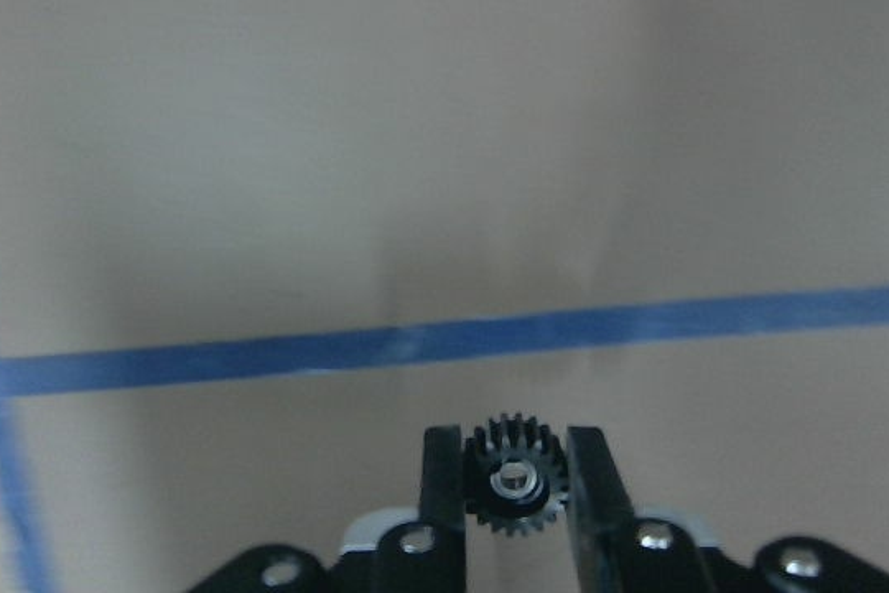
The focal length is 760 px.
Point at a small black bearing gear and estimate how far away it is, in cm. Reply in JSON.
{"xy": [512, 457], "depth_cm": 14.4}
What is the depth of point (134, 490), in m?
0.200
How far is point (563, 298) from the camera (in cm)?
19.3
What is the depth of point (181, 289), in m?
0.190
